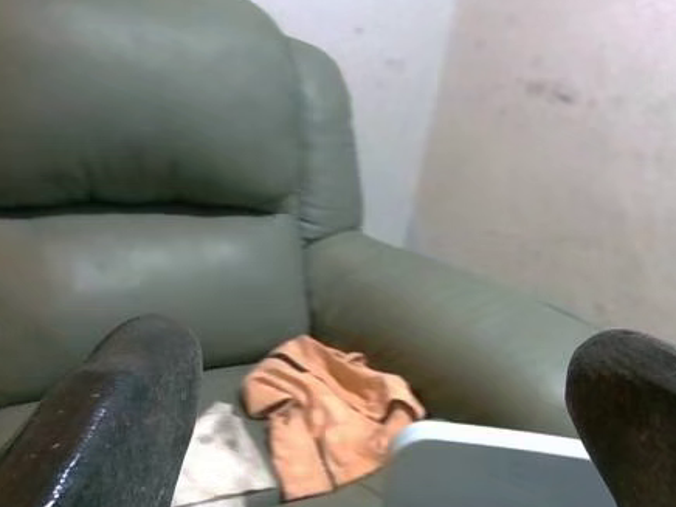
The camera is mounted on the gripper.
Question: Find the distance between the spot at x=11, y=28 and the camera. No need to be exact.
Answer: Maybe 86 cm.

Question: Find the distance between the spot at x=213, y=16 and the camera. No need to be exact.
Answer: Maybe 101 cm.

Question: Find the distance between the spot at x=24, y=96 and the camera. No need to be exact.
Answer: Maybe 86 cm.

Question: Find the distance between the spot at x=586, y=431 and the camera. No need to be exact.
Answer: Maybe 10 cm.

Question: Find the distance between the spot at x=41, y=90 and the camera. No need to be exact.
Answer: Maybe 86 cm.

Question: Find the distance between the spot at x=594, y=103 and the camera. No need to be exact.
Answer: Maybe 127 cm.

